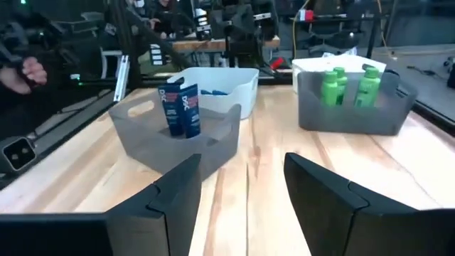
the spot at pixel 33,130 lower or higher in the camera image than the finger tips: higher
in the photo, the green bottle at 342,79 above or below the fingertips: above
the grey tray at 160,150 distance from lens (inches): 12
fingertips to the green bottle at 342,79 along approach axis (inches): 15
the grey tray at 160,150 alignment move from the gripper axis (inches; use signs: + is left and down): [+4, +3]
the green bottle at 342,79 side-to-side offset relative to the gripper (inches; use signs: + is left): -9
